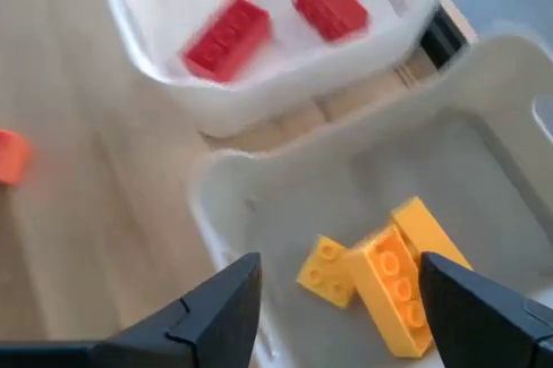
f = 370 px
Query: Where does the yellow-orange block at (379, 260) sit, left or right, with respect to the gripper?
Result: My answer: right.
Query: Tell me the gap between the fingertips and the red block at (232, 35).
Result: Distance is 212 millimeters.
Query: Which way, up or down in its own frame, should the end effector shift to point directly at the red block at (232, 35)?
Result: Go up.
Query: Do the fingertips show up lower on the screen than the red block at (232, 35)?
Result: Yes.
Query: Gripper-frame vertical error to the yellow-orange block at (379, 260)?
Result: Move 42 millimeters down.
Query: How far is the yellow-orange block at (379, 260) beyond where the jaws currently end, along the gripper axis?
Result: 79 millimeters forward.
